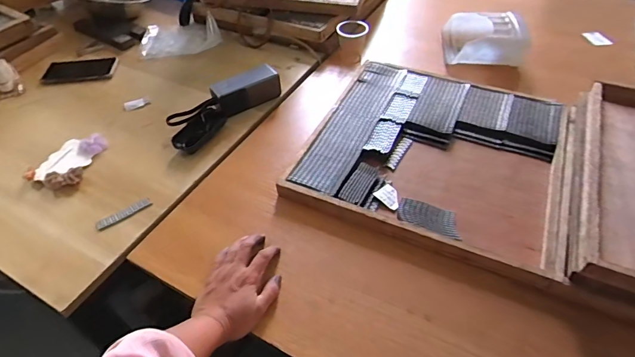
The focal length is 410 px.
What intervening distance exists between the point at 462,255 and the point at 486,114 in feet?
0.997

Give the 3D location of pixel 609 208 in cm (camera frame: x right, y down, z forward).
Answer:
(38.1, 3.9, 53.3)

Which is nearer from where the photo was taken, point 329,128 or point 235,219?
point 235,219

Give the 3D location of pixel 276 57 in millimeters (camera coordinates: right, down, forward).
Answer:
(-94, -275, 931)

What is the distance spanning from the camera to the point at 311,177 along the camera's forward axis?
651mm

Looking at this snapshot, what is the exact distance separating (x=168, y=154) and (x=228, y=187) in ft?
0.472

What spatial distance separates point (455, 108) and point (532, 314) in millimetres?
395

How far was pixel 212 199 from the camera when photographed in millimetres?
660

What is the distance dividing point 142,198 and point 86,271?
13.9cm

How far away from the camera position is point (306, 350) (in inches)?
19.23

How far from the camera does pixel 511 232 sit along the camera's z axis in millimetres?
586

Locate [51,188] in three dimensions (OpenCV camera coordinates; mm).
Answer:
(-439, 17, 674)

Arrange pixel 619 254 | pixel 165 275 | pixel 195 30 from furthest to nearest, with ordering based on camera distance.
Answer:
pixel 195 30, pixel 165 275, pixel 619 254

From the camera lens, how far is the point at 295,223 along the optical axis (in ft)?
2.014

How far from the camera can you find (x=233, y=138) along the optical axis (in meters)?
0.750

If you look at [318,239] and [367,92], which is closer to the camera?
[318,239]

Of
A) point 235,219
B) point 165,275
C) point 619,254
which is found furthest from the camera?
point 235,219

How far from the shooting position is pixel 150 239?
611 millimetres

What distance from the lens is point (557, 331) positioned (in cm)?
49.8

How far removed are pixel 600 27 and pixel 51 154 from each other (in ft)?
4.034

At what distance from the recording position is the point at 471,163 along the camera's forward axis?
2.226 feet

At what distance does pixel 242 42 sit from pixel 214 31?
0.069 meters

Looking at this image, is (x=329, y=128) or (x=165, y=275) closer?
(x=165, y=275)
